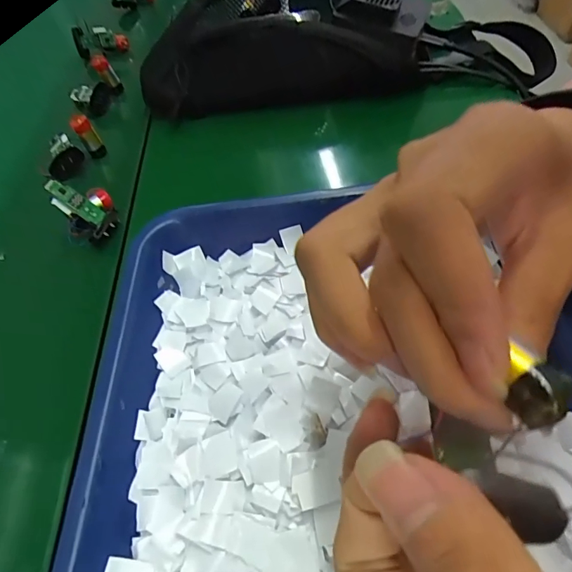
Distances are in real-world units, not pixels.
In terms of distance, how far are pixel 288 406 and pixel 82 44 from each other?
1.721 feet

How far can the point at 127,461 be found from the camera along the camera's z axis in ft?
0.71

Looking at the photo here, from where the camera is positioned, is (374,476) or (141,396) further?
(141,396)

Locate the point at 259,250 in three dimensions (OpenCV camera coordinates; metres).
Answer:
(-0.018, -0.024, 0.298)

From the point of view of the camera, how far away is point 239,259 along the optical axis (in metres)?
0.30

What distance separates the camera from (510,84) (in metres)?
0.40

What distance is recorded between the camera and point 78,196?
33.1cm

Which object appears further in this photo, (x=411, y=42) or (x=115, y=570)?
(x=411, y=42)

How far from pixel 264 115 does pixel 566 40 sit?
6.752ft

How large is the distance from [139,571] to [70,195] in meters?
0.26

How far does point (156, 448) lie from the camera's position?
0.22 m

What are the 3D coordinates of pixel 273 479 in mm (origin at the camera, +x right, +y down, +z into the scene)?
(-6, 91, 207)

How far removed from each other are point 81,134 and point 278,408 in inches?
12.81

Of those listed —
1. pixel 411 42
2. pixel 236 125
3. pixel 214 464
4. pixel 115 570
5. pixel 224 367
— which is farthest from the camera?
pixel 236 125

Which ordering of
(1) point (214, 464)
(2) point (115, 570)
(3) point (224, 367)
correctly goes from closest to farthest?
1. (2) point (115, 570)
2. (1) point (214, 464)
3. (3) point (224, 367)

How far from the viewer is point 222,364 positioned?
0.25 meters

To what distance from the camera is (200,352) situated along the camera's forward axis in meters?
0.25

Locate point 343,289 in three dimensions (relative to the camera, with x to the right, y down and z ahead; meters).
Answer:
(0.018, 0.001, 0.133)

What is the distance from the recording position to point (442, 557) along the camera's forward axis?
83 mm

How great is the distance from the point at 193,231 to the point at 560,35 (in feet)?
7.35

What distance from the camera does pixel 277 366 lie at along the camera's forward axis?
0.752 ft

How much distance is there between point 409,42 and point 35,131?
0.42m

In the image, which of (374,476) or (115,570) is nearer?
(374,476)
